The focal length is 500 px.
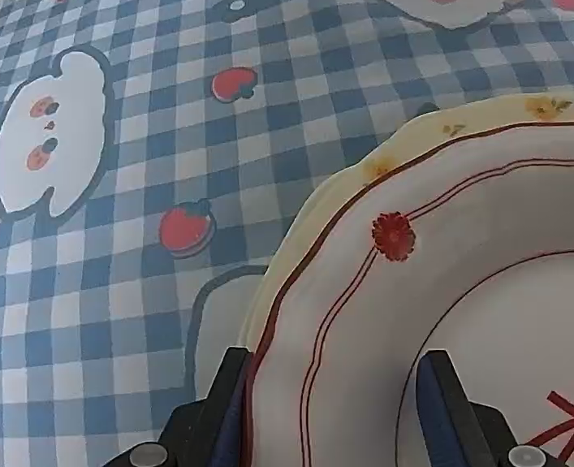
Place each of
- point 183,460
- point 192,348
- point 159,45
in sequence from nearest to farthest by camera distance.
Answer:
1. point 183,460
2. point 192,348
3. point 159,45

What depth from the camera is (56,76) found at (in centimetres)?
26.1

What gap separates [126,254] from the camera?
198 mm

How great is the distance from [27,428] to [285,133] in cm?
16.5

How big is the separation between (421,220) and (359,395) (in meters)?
0.047

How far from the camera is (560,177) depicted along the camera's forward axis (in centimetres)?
12.7

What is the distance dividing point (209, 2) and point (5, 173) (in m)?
0.149

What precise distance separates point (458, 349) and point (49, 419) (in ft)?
0.507

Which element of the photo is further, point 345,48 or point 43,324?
point 345,48

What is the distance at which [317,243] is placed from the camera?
0.400ft

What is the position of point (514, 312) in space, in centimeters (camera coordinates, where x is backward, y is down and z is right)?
(-12.7, 2.2, 6.3)

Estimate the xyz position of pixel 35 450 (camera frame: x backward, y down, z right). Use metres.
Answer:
(-0.168, 0.085, -0.102)

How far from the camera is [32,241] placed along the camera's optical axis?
21.0 centimetres

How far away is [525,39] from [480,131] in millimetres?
130

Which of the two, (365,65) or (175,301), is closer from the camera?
(175,301)

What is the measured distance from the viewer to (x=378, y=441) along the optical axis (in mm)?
112

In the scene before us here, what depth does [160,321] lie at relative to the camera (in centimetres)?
18.4

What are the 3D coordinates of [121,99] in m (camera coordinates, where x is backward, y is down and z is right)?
(-0.241, -0.068, -0.086)

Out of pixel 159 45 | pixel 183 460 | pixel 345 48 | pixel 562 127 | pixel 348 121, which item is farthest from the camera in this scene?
pixel 159 45

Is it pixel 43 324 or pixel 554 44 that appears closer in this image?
pixel 43 324

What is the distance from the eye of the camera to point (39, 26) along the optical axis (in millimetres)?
292

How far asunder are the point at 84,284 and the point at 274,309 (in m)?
0.116

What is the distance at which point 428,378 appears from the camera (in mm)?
105
